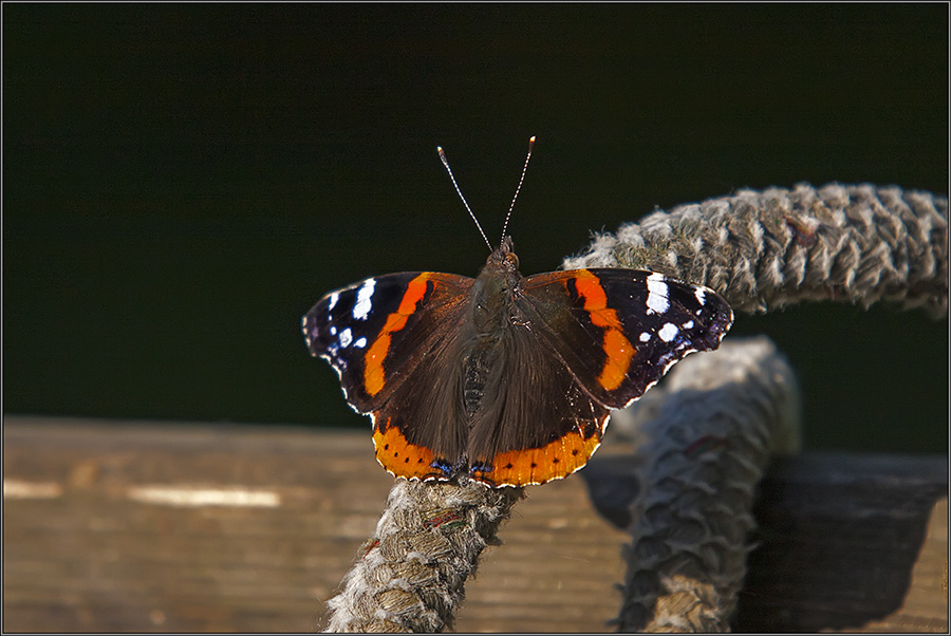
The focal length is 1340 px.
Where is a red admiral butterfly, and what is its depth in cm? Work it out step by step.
Position in the image: (505, 359)
Edges: (340, 378), (724, 334)
Span in the image = sqrt((724 - 340)^2 + (378 - 334)^2) = 387 px
Physical span: about 5.3 cm
Depth = focal length * physical span / span in the image = 1340 * 5.3 / 387 = 18.4 cm
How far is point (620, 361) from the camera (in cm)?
17.9
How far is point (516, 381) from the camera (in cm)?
18.3
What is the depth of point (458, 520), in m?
0.15
